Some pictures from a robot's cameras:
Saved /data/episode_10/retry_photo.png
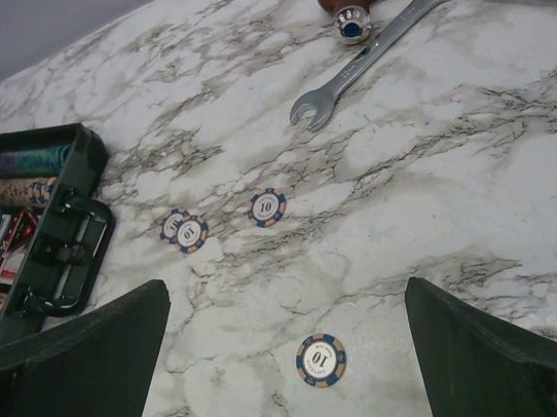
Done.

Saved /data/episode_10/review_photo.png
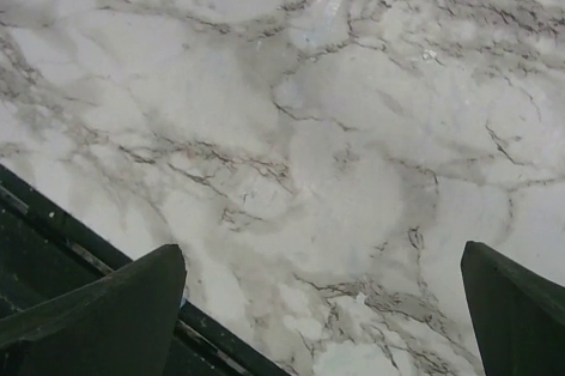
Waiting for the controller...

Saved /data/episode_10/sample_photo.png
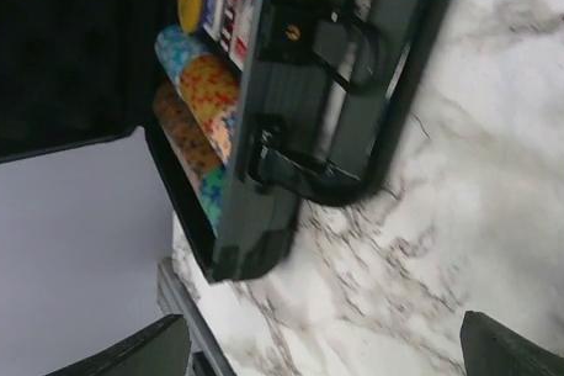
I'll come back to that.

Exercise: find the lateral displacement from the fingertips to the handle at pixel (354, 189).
0.4 inches to the right
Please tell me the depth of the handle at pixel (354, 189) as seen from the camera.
8.6 inches
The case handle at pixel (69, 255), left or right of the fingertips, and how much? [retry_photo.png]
10.1 inches to the left
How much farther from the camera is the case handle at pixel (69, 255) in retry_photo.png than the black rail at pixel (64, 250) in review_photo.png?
4.1 inches
